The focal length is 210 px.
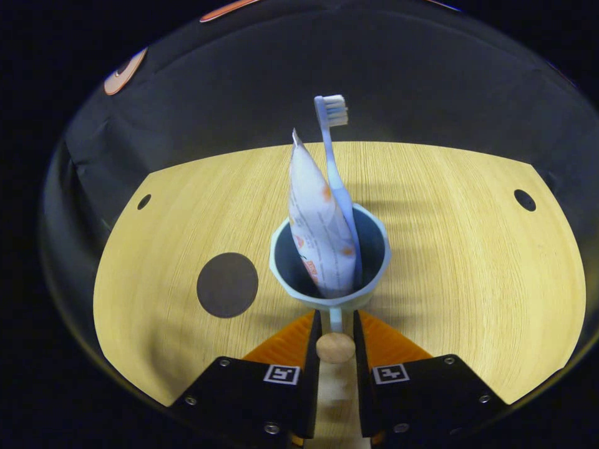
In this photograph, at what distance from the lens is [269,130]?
1.120 ft

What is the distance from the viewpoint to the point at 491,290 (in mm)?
142

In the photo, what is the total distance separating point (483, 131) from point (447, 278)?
31.5cm

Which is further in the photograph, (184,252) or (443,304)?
(184,252)

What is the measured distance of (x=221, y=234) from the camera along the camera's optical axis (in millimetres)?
284

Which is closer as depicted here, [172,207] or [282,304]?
[282,304]

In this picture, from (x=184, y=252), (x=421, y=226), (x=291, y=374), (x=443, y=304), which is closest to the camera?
(x=291, y=374)

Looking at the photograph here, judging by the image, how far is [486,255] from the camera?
6.58 inches

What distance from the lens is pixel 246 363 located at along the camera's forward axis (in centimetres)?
7.3

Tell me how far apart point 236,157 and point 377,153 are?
28.3 centimetres

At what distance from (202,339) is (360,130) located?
0.45m

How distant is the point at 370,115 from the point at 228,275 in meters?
0.35

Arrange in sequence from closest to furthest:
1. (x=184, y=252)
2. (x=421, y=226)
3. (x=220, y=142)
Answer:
(x=421, y=226) → (x=184, y=252) → (x=220, y=142)

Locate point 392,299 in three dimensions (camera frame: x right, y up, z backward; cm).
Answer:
(9.5, -9.0, -18.0)

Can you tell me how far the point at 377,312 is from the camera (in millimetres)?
176

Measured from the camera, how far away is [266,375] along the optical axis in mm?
64

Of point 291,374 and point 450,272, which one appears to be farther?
point 450,272

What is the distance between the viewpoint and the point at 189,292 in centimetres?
24.3

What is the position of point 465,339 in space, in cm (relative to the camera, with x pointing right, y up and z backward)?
(17.3, -14.5, -12.4)

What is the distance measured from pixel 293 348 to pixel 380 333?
5.6 centimetres

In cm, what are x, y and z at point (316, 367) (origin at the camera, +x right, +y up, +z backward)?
(0.5, -8.8, -8.2)

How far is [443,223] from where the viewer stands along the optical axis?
20.9 cm

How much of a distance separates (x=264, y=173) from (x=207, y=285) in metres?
0.22
